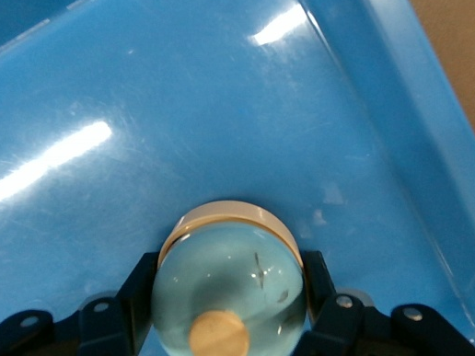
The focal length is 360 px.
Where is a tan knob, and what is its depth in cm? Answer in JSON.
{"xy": [219, 336], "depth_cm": 11.1}
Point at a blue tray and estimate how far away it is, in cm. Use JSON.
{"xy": [391, 117], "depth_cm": 13.6}
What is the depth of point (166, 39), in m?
0.147
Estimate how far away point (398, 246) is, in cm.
15.7
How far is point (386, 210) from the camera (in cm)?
15.5
